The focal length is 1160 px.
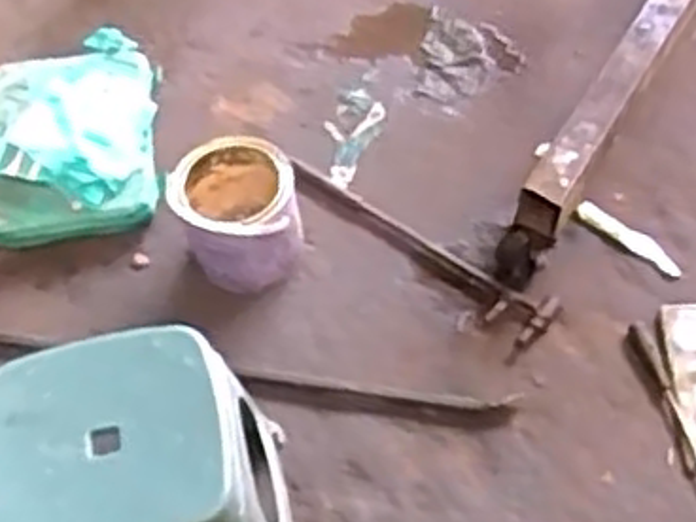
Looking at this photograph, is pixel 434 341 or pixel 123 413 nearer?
pixel 123 413

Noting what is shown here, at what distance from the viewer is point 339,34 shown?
6.334ft

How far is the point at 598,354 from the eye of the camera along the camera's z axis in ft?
5.135

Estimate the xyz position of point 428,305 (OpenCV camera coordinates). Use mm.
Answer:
(113, 62, 1622)

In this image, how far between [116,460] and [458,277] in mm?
632

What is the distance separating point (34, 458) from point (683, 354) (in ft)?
2.767

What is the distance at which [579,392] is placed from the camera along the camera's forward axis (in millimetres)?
1536

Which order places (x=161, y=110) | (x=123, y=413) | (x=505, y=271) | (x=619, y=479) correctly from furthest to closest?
(x=161, y=110) > (x=505, y=271) > (x=619, y=479) > (x=123, y=413)

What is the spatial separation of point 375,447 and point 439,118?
22.18 inches

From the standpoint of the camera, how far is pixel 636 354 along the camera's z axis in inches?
61.12

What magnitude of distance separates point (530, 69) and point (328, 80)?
1.077 feet

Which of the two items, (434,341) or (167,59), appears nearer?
(434,341)

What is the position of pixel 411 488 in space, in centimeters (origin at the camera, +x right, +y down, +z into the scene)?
(8.2, 29.2, 148.7)

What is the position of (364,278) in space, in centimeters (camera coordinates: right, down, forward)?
(2.4, 2.6, 165.8)

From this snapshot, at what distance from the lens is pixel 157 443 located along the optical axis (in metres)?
1.176

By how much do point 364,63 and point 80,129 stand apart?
1.525 feet

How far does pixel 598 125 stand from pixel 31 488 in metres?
0.838

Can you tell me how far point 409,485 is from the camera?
148.9 centimetres

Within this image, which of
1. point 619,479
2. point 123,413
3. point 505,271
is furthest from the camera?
point 505,271

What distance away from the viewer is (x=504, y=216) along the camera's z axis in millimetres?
1686

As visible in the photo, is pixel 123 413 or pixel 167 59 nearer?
pixel 123 413

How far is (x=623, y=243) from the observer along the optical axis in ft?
5.370

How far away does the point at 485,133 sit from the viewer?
1.797 meters
